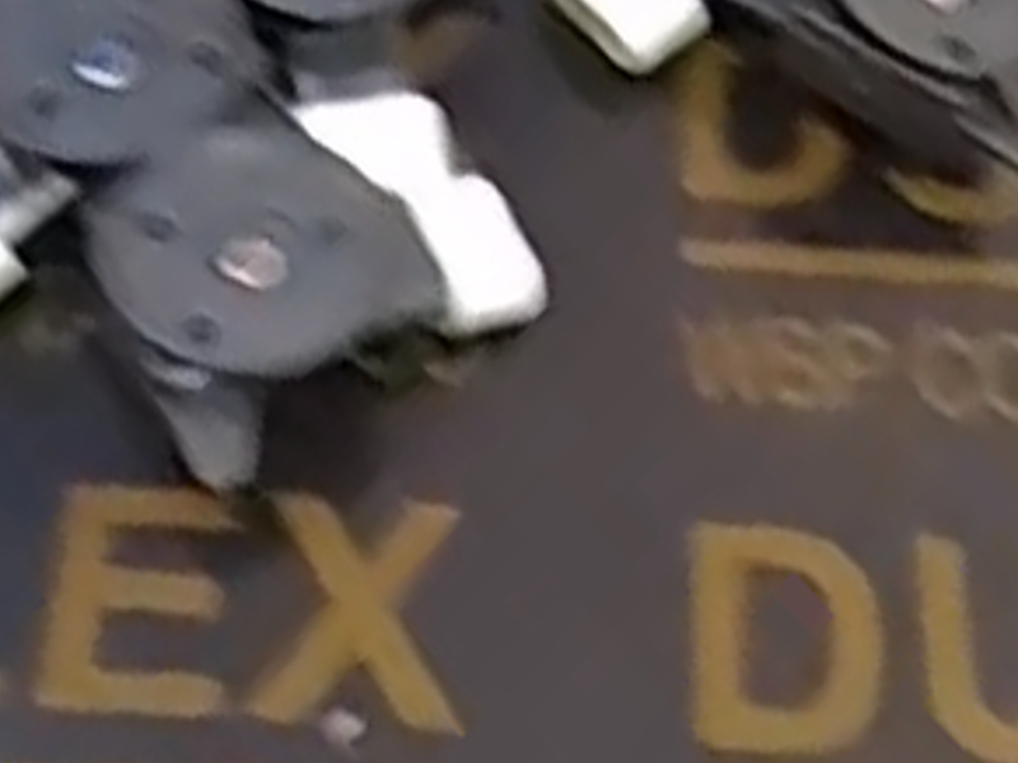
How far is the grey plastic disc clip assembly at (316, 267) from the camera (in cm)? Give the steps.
Opposite edges: (143, 384), (491, 182)
True size ≈ 6.2 cm
Size in pixels = √((491 − 143)² + (384 − 182)²) = 402 px
Focal length ≈ 2310 px
Distance from the camera = focal length × true size ÷ size in pixels = 2310 × 6.2 ÷ 402 = 35.6 cm
